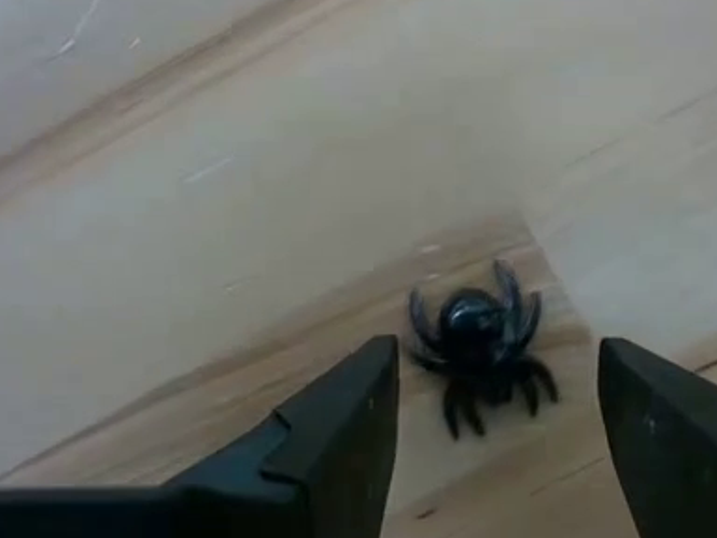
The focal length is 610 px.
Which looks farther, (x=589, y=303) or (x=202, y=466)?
(x=589, y=303)

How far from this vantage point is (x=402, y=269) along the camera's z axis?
0.119 m

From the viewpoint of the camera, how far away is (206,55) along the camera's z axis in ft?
0.410

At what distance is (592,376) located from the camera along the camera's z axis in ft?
0.369

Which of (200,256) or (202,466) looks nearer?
(202,466)

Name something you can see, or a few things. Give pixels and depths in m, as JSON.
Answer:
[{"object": "black spider", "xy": [478, 342], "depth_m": 0.116}]

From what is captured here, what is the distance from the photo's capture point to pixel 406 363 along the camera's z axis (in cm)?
11.8

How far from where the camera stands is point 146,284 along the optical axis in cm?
12.6

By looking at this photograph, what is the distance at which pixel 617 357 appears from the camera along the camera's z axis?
0.302 feet

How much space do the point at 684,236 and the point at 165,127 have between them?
0.344 feet

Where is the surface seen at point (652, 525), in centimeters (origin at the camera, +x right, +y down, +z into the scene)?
(4.1, 3.6, 8.1)

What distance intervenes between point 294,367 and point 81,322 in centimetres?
4.3

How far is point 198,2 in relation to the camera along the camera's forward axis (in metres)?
0.125

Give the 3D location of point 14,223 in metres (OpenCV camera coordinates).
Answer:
(-0.068, -0.009, 0.131)

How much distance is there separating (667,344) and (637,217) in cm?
2.5

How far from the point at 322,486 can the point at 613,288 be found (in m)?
0.075

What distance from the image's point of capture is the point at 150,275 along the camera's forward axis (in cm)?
12.6
